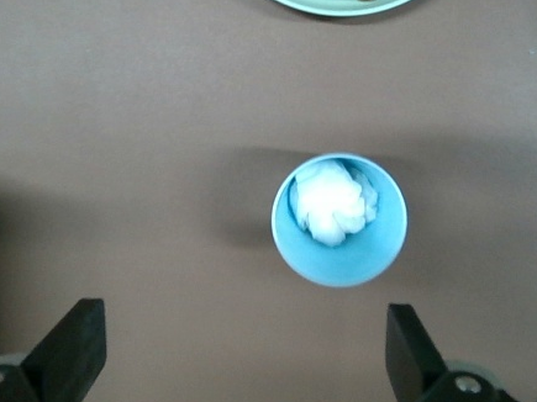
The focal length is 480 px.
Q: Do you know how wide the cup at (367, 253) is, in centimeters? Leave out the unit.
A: 8.2
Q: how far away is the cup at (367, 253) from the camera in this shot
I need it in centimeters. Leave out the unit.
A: 29.8
